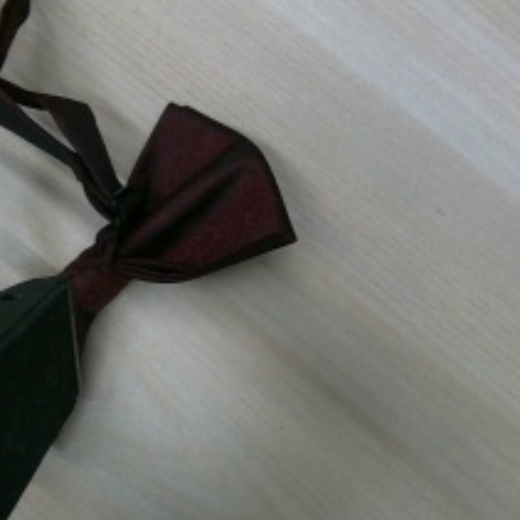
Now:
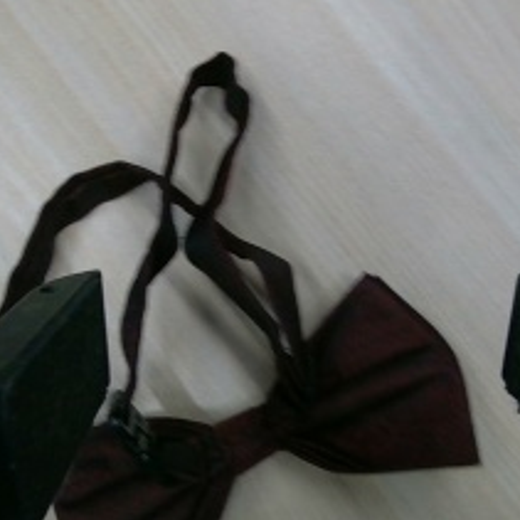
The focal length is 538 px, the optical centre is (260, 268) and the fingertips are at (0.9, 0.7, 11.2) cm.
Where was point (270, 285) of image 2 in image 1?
[66, 123]
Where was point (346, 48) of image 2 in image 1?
out of view
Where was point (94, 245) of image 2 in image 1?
out of view
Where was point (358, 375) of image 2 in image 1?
[174, 193]
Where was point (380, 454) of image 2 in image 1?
[205, 254]
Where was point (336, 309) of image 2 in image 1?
[148, 141]
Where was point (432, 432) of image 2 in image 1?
[243, 219]
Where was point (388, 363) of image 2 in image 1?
[197, 172]
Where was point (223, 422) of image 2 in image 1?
[65, 269]
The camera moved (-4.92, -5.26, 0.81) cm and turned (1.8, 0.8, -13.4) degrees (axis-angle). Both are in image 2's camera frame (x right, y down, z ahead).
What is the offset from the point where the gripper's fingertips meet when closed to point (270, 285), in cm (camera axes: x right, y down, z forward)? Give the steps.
In image 1: (66, 123)
Lens distortion: small
Without the rotation = (66, 123) rotated by (-1.8, -0.8, 13.4) degrees = (96, 99)
Disparity in y = 99 − 285 = -186 px
Pixels from centre = 99 − 268 = -169 px
Depth = (focal length × move down − pixels from centre × move ahead) / disparity = (538 × (-5.26) − (-169) × 0.81) / (-186) = (-2829.88 − (-136.89)) / (-186) = -2692.99 / (-186) = 14.5 cm
Right of the camera = (x − centre x) × depth / focal length = (270 − 260) × 14.5 / 538 = 0.3 cm
Down from the camera = (y − centre y) × depth / focal length = (285 − 268) × 14.5 / 538 = 0.5 cm
From the fingertips = (right, down, depth) − fingertips = (0.3, 0.5, 14.5) − (0.9, 0.7, 11.2) = (-0.6, -0.2, 3.3) cm
Between the fingers? no
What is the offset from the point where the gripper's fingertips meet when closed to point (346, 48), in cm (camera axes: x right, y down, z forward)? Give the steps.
In image 1: out of view, so can't triangulate
Estimated depth ≈ 17.0 cm
Right of the camera = (x − centre x) × depth / focal length = (346 − 260) × 17.0 / 538 = 2.7 cm
Down from the camera = (y − centre y) × depth / focal length = (48 − 268) × 17.0 / 538 = -7.0 cm
From the fingertips = (right, down, depth) − fingertips = (2.7, -7.0, 17.0) − (0.9, 0.7, 11.2) = (1.8, -7.7, 5.8) cm
Between the fingers? no
